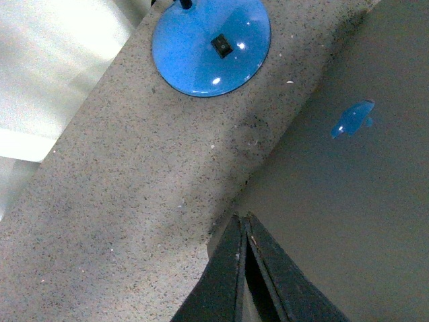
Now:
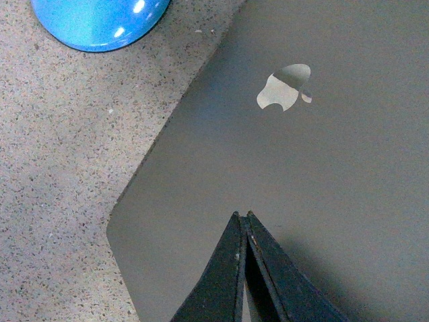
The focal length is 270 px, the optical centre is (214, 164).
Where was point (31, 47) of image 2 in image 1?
[149, 91]
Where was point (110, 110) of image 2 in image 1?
[212, 146]
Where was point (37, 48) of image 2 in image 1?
[154, 91]
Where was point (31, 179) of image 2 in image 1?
[145, 198]
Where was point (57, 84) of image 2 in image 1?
[168, 122]
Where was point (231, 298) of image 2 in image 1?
on the gripper
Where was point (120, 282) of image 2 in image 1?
hidden
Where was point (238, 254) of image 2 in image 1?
on the gripper
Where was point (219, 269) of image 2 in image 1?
on the gripper
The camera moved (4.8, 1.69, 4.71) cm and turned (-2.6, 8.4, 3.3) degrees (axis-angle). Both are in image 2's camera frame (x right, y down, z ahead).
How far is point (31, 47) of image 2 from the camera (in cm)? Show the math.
Match in image 1: (149, 91)
Lens distortion: small
Without the rotation = (149, 91) rotated by (2.6, -8.4, -3.3) degrees = (99, 79)
Parallax in x = 99 − 31 = 68 px
Pixels from centre = 99 − 214 = -115 px
Depth = (focal length × move right − pixels from centre × move ahead) / parallax = (270 × 4.8 − (-115) × 4.71) / 68 = (1296 − (-541.65)) / 68 = 1837.65 / 68 = 27.0 cm
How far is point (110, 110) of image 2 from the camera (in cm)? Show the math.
Match in image 1: (212, 146)
Lens distortion: small
Without the rotation = (212, 146) rotated by (2.6, -8.4, -3.3) degrees = (171, 135)
Parallax in x = 171 − 110 = 61 px
Pixels from centre = 171 − 214 = -43 px
Depth = (focal length × move right − pixels from centre × move ahead) / parallax = (270 × 4.8 − (-43) × 4.71) / 61 = (1296 − (-202.53)) / 61 = 1498.53 / 61 = 24.6 cm
